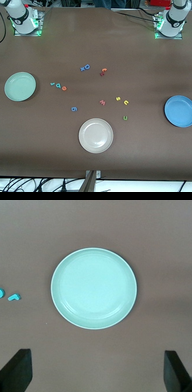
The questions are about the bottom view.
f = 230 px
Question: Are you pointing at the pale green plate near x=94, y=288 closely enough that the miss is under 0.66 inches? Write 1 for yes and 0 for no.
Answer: 0

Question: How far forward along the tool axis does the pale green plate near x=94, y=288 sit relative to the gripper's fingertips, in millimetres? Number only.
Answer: 376

